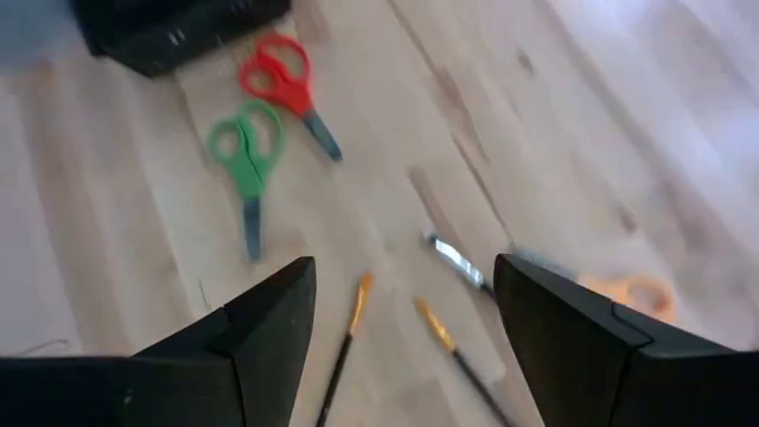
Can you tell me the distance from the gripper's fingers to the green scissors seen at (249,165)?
roughly 20.9 centimetres
